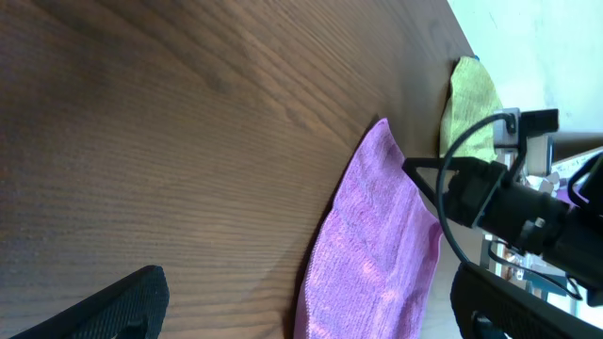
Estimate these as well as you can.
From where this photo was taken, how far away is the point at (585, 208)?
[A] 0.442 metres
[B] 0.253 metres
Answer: [B] 0.253 metres
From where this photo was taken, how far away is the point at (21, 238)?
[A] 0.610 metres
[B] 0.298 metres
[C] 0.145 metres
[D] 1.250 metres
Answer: [C] 0.145 metres
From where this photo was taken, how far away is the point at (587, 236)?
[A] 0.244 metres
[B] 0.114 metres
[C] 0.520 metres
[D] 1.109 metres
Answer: [A] 0.244 metres
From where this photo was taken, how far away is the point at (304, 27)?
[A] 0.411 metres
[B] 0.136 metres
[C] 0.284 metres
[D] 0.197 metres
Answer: [C] 0.284 metres
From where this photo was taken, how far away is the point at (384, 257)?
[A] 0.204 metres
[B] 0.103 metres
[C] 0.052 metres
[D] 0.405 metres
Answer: [D] 0.405 metres
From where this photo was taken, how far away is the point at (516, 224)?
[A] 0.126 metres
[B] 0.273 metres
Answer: [B] 0.273 metres
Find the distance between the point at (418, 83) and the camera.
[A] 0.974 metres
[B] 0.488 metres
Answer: [B] 0.488 metres
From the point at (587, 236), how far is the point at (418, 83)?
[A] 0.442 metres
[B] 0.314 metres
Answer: [B] 0.314 metres
